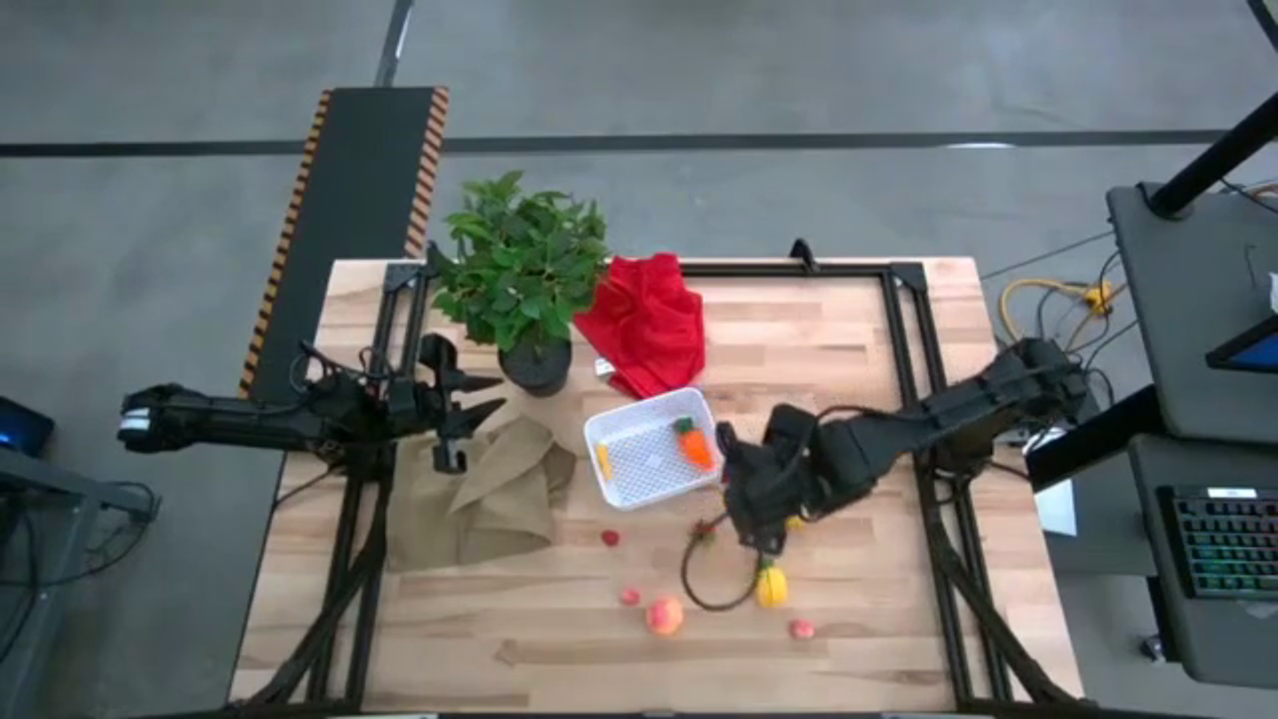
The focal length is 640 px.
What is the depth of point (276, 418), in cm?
84.0
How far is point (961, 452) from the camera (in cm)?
88.7
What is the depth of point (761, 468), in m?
0.750
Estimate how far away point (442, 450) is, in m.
0.794
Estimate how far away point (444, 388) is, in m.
0.839
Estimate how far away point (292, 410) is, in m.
0.850
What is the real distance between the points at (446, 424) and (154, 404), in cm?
40.2
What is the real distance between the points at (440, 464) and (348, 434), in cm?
16.2
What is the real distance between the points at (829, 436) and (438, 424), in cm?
48.1
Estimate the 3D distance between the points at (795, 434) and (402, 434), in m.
0.509
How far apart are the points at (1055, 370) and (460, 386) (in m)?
0.690
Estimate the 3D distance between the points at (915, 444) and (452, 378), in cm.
55.5
